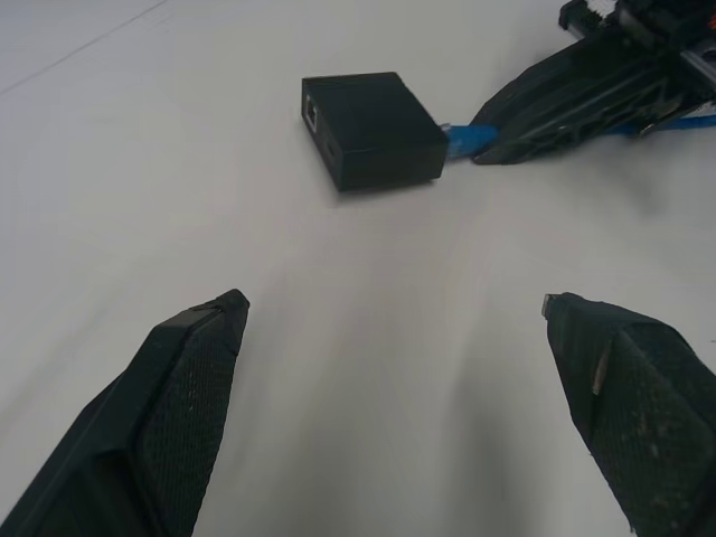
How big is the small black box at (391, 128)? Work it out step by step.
True size: about 5.4 cm
Edge pixels: (312, 136), (436, 124)
Size in the image = sqrt((436 - 312)^2 + (136 - 124)^2) = 125 px
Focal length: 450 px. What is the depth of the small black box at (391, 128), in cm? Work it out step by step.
Depth = focal length * true size / size in the image = 450 * 5.4 / 125 = 19.4 cm
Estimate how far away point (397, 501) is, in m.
0.118
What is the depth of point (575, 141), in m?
0.200
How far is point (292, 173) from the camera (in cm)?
19.4
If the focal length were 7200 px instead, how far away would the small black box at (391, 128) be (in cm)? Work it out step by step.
Depth = focal length * true size / size in the image = 7200 * 5.4 / 125 = 311.0 cm
